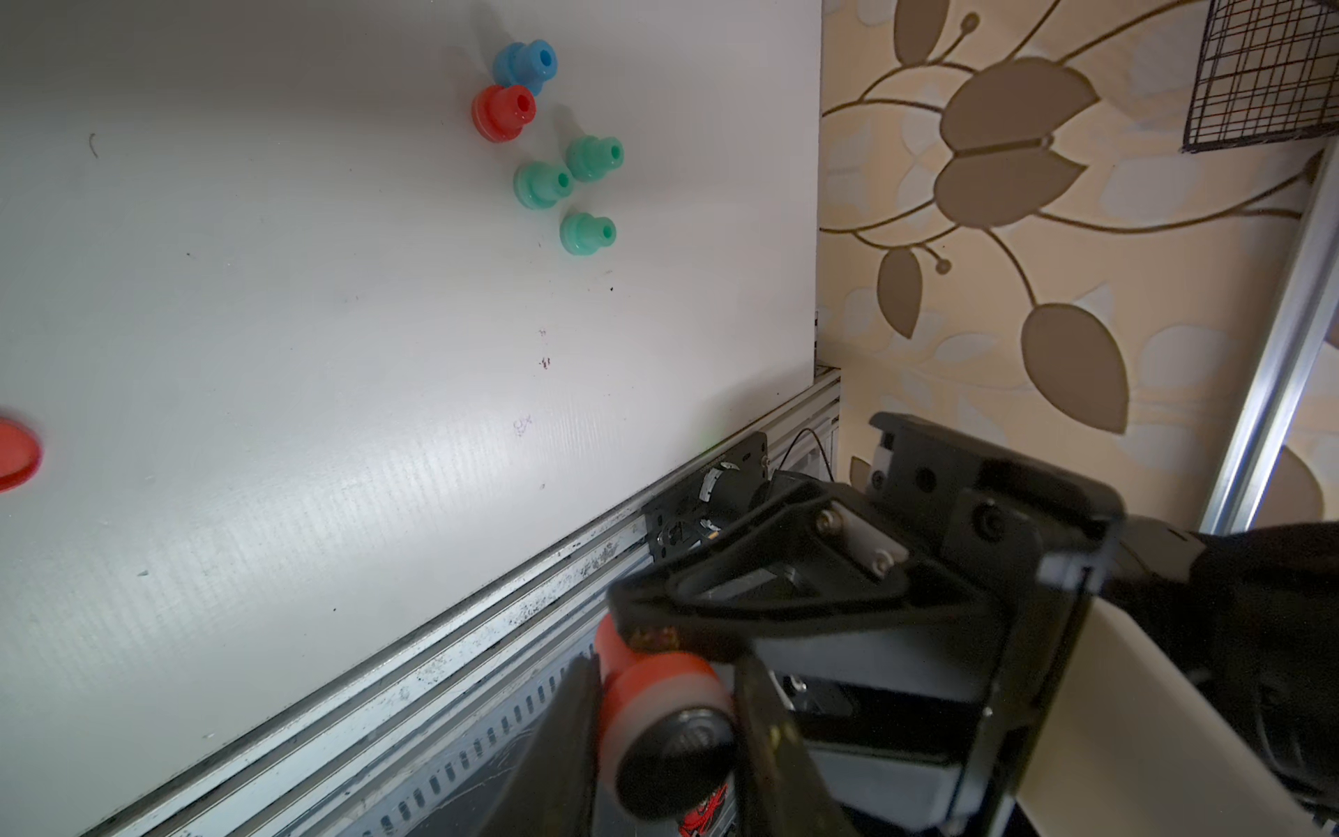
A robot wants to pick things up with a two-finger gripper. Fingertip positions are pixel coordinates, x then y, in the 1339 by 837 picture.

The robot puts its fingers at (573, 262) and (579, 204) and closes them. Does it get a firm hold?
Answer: Yes

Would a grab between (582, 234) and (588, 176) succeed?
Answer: No

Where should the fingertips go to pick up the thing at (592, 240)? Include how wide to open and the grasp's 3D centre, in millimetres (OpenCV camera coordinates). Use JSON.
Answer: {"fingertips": [[573, 197], [583, 272]], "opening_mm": 47, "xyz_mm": [-62, -120, 328]}

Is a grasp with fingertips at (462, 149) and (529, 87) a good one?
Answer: No

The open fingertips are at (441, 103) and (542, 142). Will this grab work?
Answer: Yes

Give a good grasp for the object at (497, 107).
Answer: [[473, 50], [515, 174]]

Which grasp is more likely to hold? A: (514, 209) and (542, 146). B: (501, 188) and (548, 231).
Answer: A

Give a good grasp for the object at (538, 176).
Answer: [[512, 165], [558, 210]]

